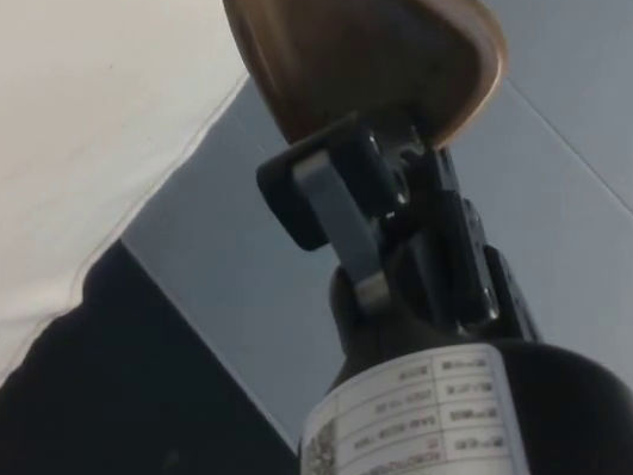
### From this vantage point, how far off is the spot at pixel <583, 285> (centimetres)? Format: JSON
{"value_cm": 116.6}

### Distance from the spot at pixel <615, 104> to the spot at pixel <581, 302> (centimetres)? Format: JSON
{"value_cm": 31.9}

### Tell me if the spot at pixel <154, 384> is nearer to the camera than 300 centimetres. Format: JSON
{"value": true}

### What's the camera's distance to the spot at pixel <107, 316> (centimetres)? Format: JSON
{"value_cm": 145.5}

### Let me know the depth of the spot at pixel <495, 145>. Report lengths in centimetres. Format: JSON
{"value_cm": 114.8}

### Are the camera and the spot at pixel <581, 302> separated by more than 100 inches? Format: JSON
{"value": false}

